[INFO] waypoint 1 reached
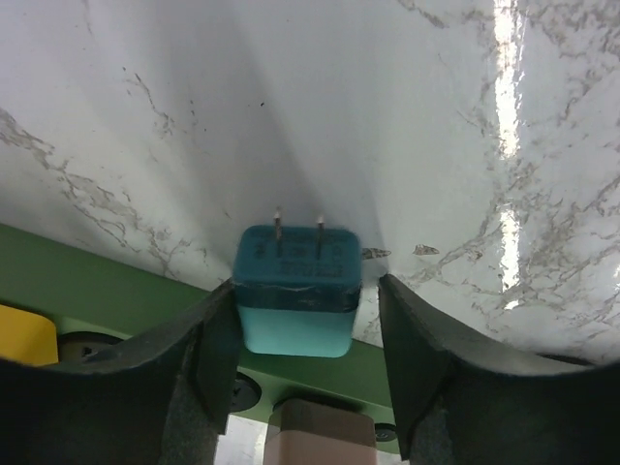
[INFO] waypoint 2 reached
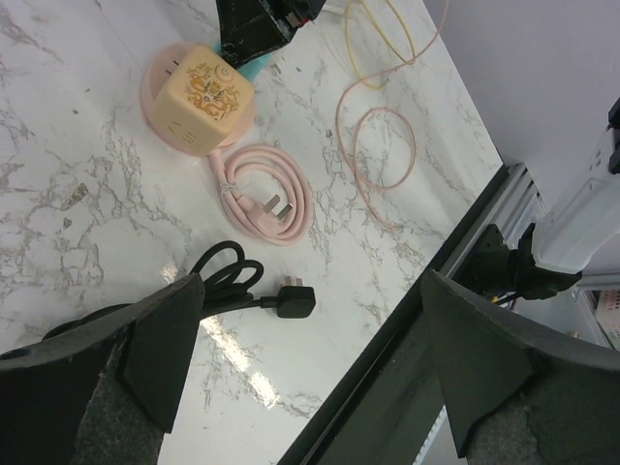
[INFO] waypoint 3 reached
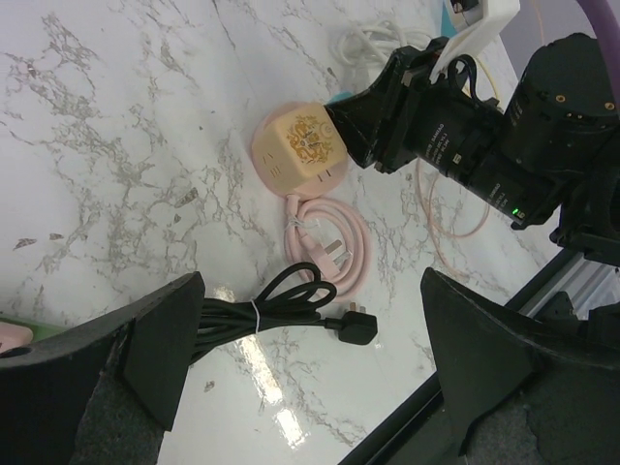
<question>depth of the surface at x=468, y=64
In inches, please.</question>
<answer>10.9</answer>
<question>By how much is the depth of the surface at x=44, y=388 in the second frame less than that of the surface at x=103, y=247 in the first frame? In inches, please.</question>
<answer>3.3</answer>
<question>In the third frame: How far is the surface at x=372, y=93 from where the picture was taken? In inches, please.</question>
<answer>11.7</answer>
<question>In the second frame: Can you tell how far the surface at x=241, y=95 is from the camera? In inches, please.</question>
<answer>11.8</answer>
